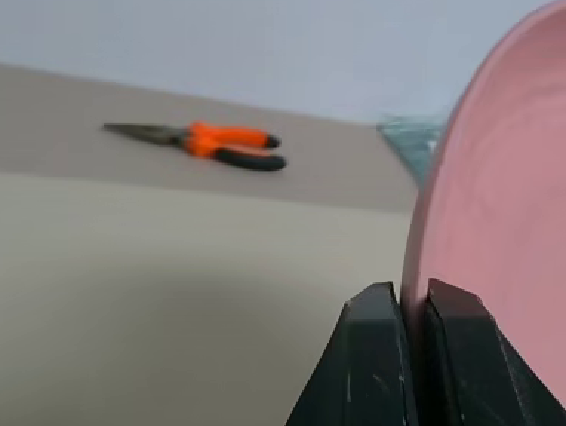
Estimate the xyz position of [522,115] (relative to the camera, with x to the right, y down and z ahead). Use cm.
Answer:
(6.0, -2.5, 14.5)

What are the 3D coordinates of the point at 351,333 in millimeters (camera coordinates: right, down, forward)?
(9, 16, 75)

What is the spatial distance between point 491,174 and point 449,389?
0.079 meters

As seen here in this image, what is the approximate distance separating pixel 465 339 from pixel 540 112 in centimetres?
9.9

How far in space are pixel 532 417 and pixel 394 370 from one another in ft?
0.054

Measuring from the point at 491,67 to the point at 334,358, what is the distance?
0.083 meters

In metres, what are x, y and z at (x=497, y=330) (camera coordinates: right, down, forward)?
(0.028, 0.015, 0.073)

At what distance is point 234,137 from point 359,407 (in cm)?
50.2

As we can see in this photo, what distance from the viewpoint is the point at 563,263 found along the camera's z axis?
0.140m

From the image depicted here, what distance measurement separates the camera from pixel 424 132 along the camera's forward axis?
694 millimetres

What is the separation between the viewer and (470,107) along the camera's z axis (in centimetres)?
11.8

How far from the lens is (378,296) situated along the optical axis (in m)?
0.084

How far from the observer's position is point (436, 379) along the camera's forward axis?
2.84 inches

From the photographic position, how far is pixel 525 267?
5.21 inches

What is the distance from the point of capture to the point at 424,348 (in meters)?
0.080

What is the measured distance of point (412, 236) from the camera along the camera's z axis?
0.094 m

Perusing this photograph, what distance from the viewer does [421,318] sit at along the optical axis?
0.084 metres
